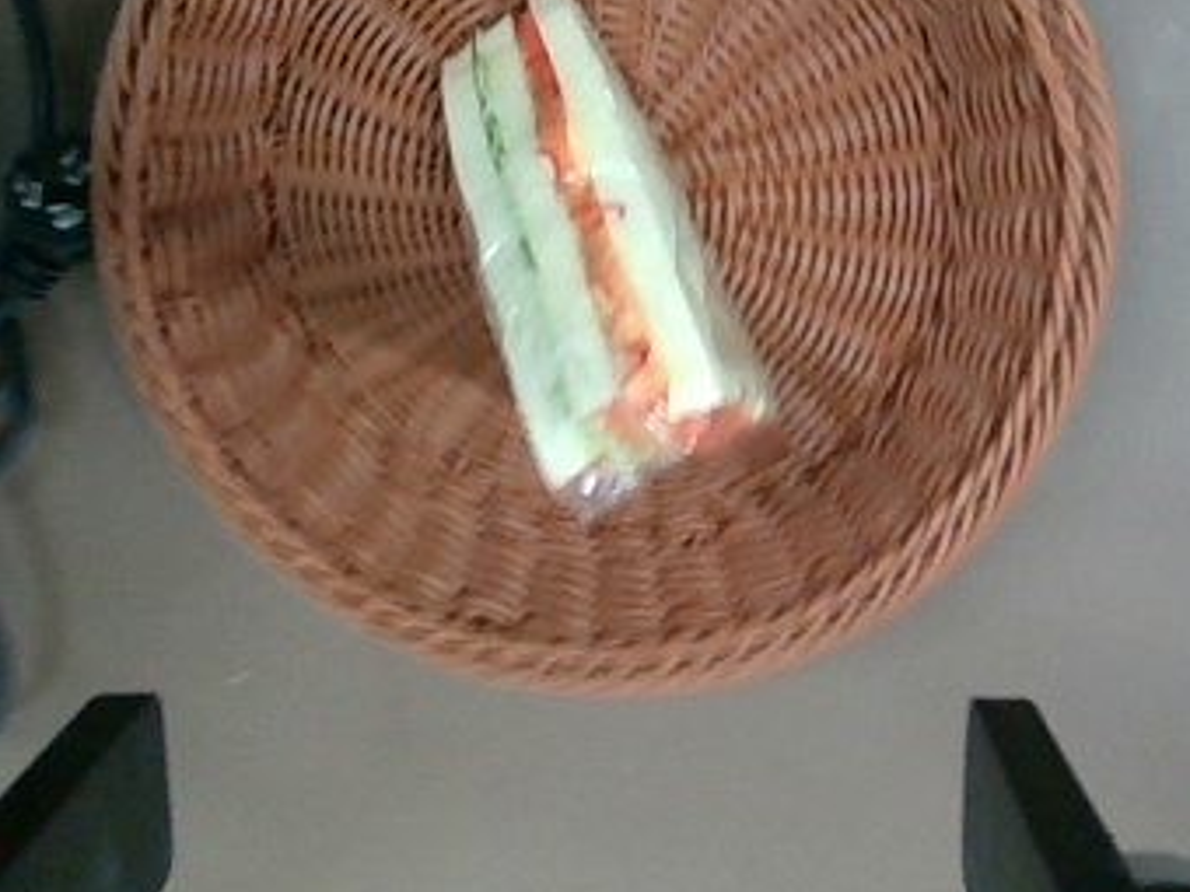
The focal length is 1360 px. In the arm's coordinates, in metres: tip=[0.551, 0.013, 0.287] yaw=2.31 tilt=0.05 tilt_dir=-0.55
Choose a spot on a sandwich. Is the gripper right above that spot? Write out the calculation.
Sandwich: pixel (596, 253)
Spot straight below the gripper: (657, 378)
Gap right in the image ≈ -0.016 m
Gap up in the image ≈ 0.025 m
Image right, in the arm's axes = (cos(yaw), sin(yaw)) = (cos(2.31), sin(2.31)) = (-0.674, 0.739)
Image up, in the arm's axes = (-sin(yaw), cos(yaw)) = (-0.739, -0.674)
Move = gap right × image right + gap up × image up = -0.016 × (-0.674, 0.739) + 0.025 × (-0.739, -0.674) = (-0.008, -0.029) m
Goal = tip + move = (0.551, 0.013) + (-0.008, -0.029) = (0.543, -0.016) m
Distance to move = √((-0.008)² + (-0.029)²) = 0.030 m
Lined up (within 0.02 m)? 0.030 ≥ 0.02, so no
